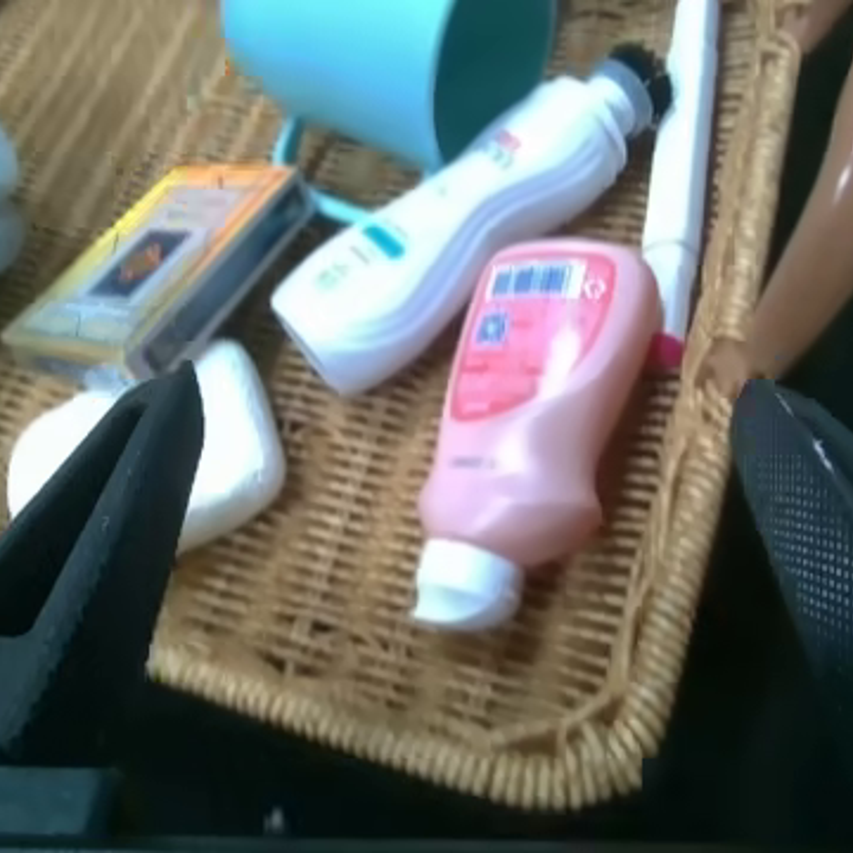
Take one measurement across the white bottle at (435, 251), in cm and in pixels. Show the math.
Physical size ~ 13.3 cm
Edge pixels: (304, 350), (647, 93)
Size in the image = sqrt((647 - 304)**2 + (350 - 93)**2) = 429 px
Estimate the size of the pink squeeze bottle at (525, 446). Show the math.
Physical size ~ 11.2 cm
Edge pixels: (471, 628), (587, 240)
Size in the image = sqrt((587 - 471)**2 + (628 - 240)**2) = 405 px
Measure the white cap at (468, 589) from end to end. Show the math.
Physical size ~ 2.6 cm
Edge pixels: (418, 577), (517, 602)
Size in the image = sqrt((517 - 418)**2 + (602 - 577)**2) = 102 px
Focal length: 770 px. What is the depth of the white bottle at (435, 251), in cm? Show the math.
Distance from the camera = focal length * physical size / size in the image = 770 * 13.3 / 429 = 23.9 cm
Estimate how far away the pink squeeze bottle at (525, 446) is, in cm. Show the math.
Distance from the camera = focal length * physical size / size in the image = 770 * 11.2 / 405 = 21.3 cm
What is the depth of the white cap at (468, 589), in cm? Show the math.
Distance from the camera = focal length * physical size / size in the image = 770 * 2.6 / 102 = 19.6 cm
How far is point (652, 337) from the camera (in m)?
0.22
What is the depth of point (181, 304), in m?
0.23
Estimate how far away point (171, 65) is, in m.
0.34
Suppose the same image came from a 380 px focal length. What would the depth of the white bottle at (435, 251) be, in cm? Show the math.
Distance from the camera = focal length * physical size / size in the image = 380 * 13.3 / 429 = 11.8 cm
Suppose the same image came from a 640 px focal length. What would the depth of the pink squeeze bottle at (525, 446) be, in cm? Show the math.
Distance from the camera = focal length * physical size / size in the image = 640 * 11.2 / 405 = 17.7 cm
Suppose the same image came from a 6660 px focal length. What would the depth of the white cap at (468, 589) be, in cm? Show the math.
Distance from the camera = focal length * physical size / size in the image = 6660 * 2.6 / 102 = 169.8 cm
